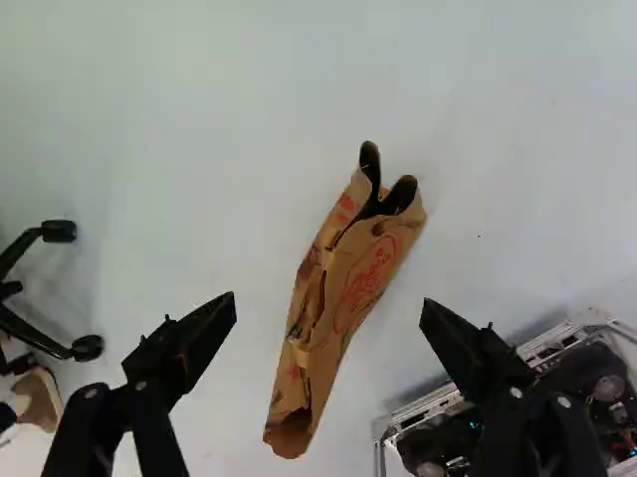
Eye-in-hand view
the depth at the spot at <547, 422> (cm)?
9.8 centimeters
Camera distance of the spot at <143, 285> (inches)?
27.1 inches
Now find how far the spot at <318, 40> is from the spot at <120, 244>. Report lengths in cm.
73.5 centimeters
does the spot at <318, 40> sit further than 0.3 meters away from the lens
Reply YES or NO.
YES
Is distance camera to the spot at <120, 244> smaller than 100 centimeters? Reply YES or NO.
YES
